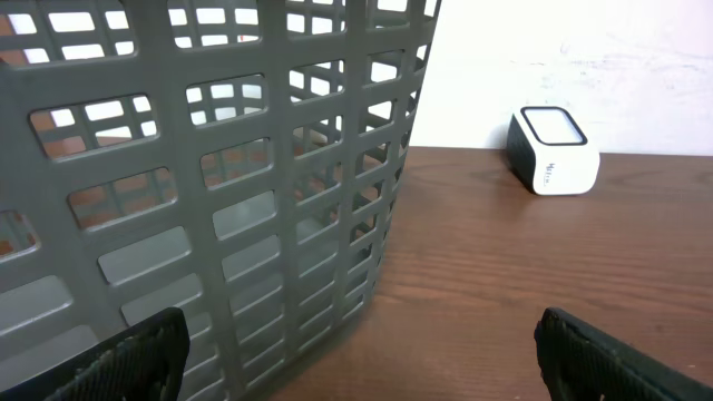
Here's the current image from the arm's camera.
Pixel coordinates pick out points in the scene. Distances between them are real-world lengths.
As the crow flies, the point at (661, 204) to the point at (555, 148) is 0.163 m.
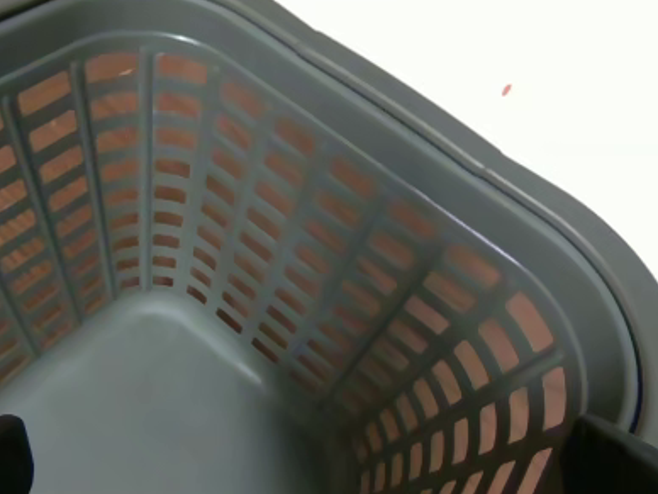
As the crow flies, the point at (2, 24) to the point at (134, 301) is 0.243 m.
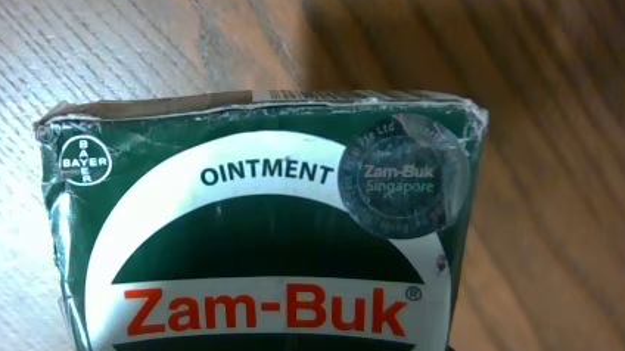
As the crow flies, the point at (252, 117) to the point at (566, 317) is 0.173 m.
